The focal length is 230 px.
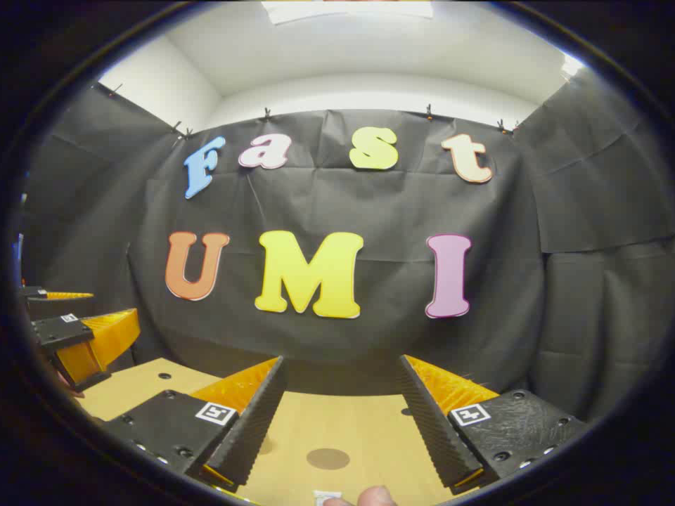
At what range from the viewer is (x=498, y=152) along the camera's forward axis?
811 mm

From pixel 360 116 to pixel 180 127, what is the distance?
1.028 m

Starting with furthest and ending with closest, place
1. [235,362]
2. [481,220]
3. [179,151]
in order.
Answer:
[179,151] > [481,220] > [235,362]

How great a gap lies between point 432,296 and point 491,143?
96.1cm

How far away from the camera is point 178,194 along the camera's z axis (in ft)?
2.630

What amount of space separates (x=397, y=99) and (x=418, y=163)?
59.9 centimetres

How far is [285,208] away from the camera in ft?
2.554

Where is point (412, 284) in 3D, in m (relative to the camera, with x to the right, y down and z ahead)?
(0.236, 0.114, 0.681)

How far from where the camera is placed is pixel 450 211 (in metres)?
0.748

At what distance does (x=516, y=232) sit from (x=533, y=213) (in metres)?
0.173

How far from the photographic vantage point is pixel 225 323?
0.654 metres

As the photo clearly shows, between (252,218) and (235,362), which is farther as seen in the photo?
(252,218)

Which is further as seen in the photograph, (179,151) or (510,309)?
(179,151)

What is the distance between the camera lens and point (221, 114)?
3.230 ft

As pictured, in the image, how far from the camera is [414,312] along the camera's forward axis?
658mm

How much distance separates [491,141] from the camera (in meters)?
0.841

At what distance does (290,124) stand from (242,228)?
2.000 feet

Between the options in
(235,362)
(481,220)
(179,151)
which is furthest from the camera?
(179,151)

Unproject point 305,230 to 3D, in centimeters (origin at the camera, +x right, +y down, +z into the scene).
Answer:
(-10.8, -8.5, 75.7)

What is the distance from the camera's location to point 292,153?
0.855 m

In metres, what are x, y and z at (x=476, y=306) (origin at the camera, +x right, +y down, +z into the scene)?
(0.471, 0.205, 0.647)

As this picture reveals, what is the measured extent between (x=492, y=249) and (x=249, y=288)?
868 millimetres

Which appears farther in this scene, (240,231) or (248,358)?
(240,231)
